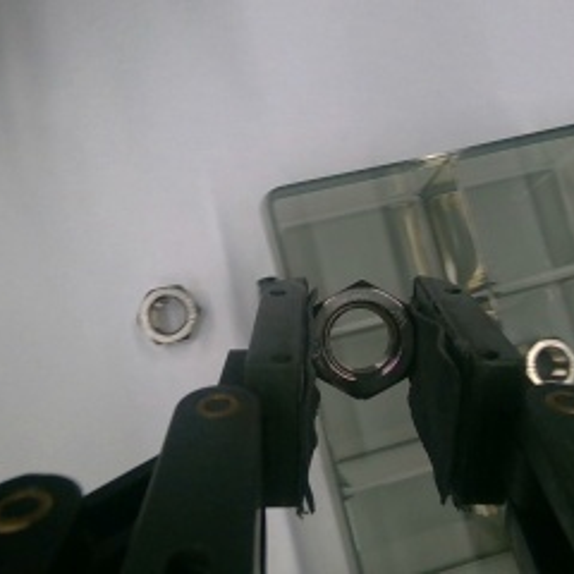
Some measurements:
The small silver nut at pixel (168,309) width (centimeters)? Just the number.
2.2

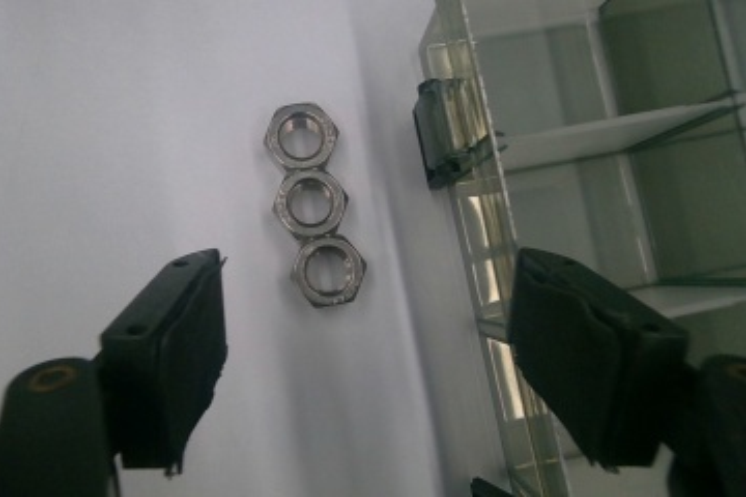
The steel nut at pixel (309,179) width (centimeters)? Just the number.
2.1

